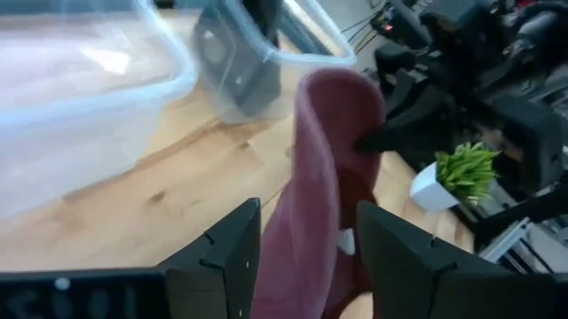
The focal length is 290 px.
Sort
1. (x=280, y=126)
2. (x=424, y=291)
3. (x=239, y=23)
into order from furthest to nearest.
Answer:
1. (x=280, y=126)
2. (x=239, y=23)
3. (x=424, y=291)

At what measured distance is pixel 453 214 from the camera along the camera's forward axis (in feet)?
2.193

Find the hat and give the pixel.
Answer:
[324, 177]

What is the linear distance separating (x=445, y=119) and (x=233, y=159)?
28.6 cm

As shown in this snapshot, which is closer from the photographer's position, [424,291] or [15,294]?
[15,294]

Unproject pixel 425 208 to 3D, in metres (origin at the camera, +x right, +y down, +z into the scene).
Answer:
(0.291, 0.097, 0.598)

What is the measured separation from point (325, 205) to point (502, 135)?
15.5cm

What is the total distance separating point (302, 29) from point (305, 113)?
0.330m

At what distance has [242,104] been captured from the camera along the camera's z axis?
0.412 meters

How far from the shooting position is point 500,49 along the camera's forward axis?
0.217 metres

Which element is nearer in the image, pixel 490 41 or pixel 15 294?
pixel 15 294

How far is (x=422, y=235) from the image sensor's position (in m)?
0.077

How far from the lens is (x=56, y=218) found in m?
0.270

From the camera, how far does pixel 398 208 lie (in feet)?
1.832

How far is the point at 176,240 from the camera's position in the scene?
12.62 inches

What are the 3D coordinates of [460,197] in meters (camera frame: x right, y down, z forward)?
(0.331, 0.067, 0.543)

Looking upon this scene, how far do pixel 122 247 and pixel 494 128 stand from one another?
1.156 feet

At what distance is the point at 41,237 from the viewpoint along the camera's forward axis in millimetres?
257
